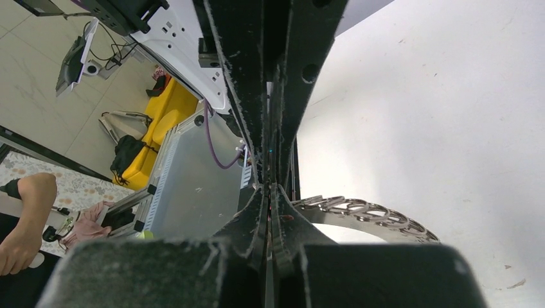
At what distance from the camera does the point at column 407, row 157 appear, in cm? The depth is 40.3cm.
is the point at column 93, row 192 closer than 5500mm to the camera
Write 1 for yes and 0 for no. 1
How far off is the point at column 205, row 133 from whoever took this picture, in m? Close to 0.873m.
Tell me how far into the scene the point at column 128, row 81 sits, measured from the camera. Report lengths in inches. It's about 117.5in away.
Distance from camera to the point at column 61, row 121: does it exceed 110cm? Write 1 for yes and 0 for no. 1
